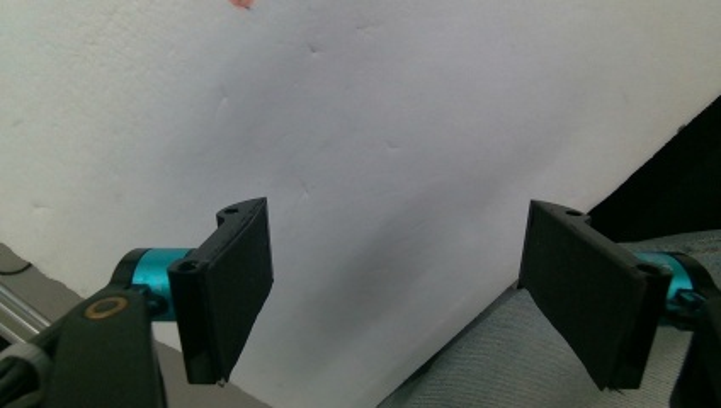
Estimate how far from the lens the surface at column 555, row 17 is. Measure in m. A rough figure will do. Depth: 0.12 meters.
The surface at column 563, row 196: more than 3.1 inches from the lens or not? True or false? true
